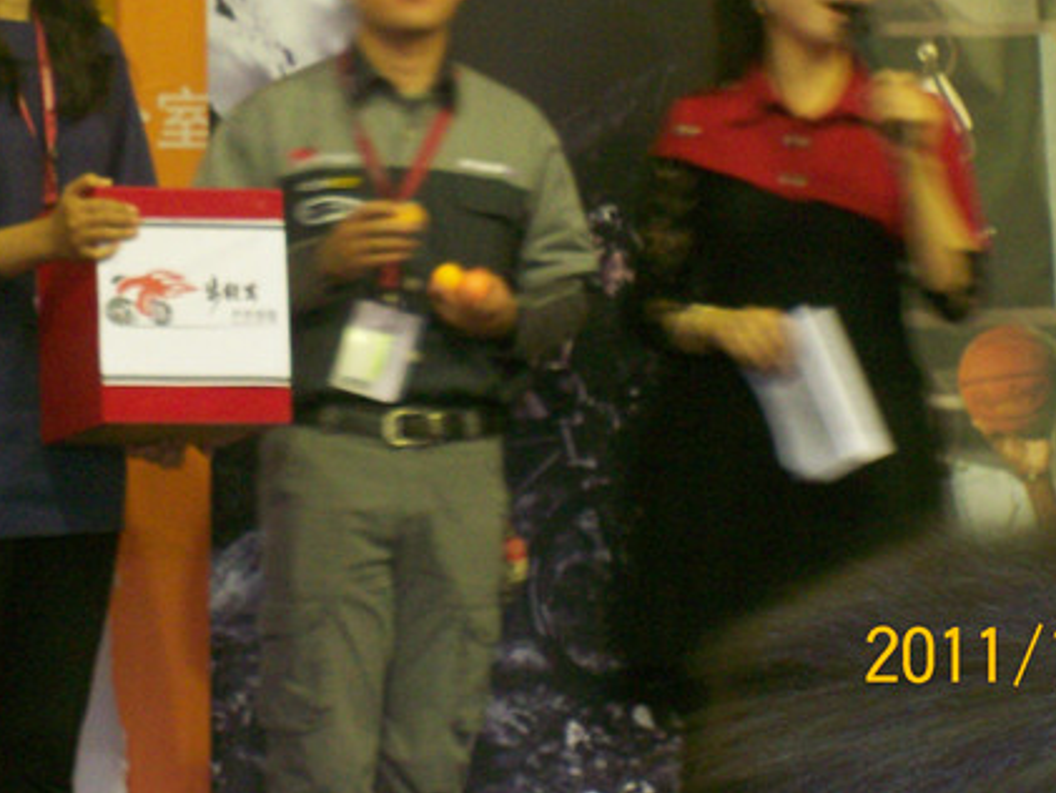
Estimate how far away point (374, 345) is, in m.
6.895
